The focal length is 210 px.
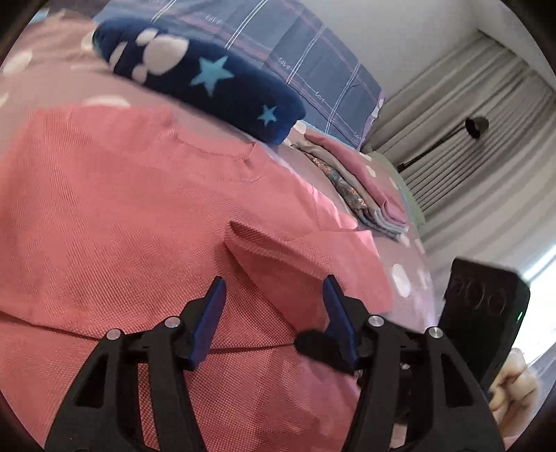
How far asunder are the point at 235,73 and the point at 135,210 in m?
0.217

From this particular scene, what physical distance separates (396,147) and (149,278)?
1543 mm

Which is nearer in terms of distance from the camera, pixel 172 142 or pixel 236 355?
pixel 236 355

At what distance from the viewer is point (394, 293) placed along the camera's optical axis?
1.102ft

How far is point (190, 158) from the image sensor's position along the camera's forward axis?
19.3 centimetres

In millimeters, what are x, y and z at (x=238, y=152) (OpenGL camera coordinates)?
(-46, 90, -250)

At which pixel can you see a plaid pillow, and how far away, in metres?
[278,45], 0.645 metres

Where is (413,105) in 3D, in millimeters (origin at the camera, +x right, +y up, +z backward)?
(983, 859, -1120)

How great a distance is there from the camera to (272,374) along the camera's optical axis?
0.414 ft

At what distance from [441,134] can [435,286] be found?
37.98 inches

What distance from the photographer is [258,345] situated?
132 millimetres

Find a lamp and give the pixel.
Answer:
[476, 126]

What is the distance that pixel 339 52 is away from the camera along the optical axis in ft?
2.582

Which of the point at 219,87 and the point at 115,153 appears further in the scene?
the point at 219,87

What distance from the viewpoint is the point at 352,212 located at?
0.387 m

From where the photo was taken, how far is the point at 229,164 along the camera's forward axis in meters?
0.227

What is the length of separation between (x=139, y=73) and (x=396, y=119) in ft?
5.204

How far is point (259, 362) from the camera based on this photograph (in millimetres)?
126

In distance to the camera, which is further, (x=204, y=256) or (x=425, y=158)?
(x=425, y=158)
